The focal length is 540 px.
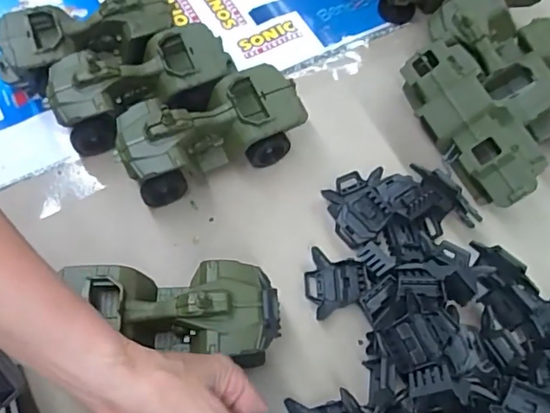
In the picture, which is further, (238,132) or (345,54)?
(345,54)

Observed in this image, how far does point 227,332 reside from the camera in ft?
1.378

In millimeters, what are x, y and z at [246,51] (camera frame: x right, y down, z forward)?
(-33, -183, 632)

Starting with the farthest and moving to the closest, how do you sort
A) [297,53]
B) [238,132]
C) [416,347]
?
[297,53] > [238,132] > [416,347]

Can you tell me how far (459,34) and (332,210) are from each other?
9.62 inches

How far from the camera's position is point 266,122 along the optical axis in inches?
19.95

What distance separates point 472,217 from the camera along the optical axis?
538 mm

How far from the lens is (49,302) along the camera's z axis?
0.301 meters

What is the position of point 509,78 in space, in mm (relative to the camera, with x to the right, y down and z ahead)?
(246, -134, 562)

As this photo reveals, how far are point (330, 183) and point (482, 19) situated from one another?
23.7 centimetres

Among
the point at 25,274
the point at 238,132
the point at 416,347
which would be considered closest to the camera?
the point at 25,274

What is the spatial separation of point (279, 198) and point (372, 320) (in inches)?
6.36

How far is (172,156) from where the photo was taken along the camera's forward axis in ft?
1.595

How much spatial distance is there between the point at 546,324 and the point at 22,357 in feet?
1.423

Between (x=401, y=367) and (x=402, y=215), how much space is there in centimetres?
14.4

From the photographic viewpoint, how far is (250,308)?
16.88 inches

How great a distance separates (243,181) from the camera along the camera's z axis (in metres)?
0.557

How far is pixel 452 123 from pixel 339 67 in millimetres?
160

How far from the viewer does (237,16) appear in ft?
2.136

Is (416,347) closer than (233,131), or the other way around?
(416,347)

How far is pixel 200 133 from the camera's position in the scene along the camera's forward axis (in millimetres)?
512

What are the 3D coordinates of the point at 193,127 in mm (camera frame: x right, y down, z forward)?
(-76, -73, 501)

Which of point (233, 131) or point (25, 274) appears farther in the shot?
point (233, 131)
